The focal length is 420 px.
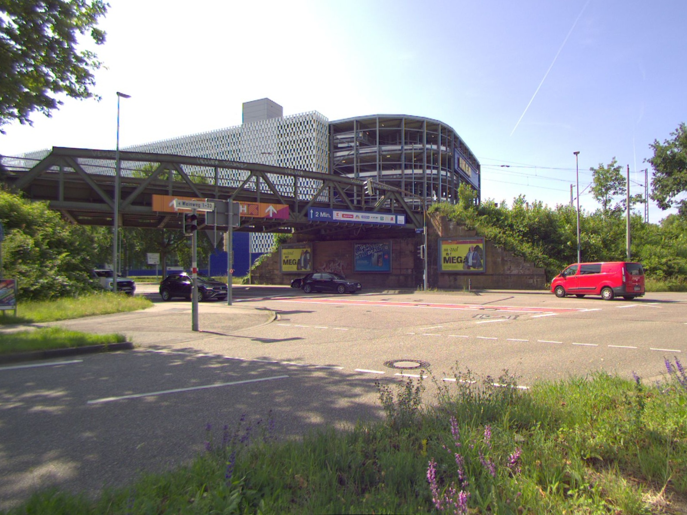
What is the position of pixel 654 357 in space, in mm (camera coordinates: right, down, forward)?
(5209, 1615, 6785)

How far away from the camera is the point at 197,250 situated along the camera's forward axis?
213ft

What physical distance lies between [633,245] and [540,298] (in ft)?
69.7

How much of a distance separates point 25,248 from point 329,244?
24.8 meters

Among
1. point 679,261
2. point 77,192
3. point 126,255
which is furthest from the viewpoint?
point 126,255

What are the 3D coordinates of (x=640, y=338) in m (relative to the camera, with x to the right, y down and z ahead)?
(6.54, 1.71, 8.93)

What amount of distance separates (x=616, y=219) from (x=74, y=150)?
45052mm

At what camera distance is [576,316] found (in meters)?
13.2

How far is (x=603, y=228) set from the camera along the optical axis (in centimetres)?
3642

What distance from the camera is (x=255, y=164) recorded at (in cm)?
3097

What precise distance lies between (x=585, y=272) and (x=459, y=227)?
536 inches

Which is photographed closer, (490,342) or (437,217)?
(490,342)

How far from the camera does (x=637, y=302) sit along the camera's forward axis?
58.8 feet

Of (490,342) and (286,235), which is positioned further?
(286,235)

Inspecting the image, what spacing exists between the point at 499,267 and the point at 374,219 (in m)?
10.8

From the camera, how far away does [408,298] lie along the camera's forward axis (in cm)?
2131

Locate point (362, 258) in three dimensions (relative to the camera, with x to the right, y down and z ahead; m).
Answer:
(1.77, 0.07, 39.04)

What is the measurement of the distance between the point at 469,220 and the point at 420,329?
87.6 ft

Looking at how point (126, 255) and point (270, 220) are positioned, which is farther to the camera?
point (126, 255)

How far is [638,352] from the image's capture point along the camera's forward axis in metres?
7.46

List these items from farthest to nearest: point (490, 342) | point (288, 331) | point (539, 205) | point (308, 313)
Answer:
point (539, 205) > point (308, 313) > point (288, 331) > point (490, 342)

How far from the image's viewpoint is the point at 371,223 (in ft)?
116

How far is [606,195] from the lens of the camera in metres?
40.7
